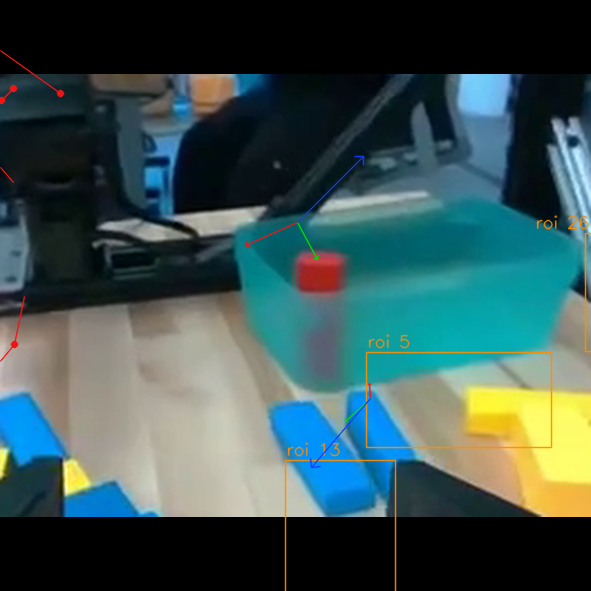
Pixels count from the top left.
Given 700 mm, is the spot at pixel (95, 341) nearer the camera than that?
Yes.

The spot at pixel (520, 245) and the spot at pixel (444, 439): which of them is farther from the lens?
The spot at pixel (520, 245).

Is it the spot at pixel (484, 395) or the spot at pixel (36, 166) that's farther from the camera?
The spot at pixel (36, 166).

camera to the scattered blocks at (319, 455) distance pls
354 mm.

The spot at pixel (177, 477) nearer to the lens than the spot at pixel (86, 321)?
Yes.

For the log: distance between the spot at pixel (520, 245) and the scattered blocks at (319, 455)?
226 mm.

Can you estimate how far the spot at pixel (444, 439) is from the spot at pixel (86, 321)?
262 mm.

